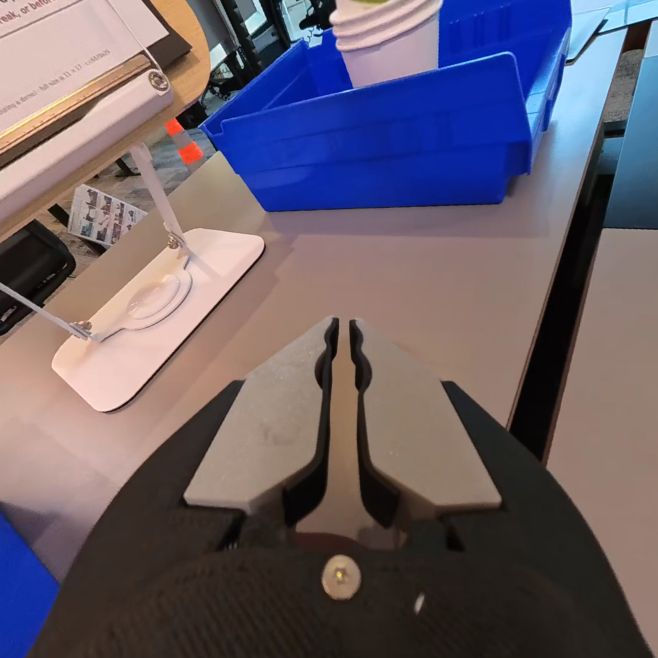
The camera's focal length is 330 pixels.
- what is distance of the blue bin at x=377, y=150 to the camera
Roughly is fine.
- It's roughly 273 millimetres from the lens.
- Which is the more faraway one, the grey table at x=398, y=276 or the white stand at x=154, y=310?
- It would be the white stand.
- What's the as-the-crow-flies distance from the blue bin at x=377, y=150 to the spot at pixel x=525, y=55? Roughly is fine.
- It comes to 211 millimetres.
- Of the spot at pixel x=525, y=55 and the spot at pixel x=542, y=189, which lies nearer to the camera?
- Closer: the spot at pixel x=542, y=189
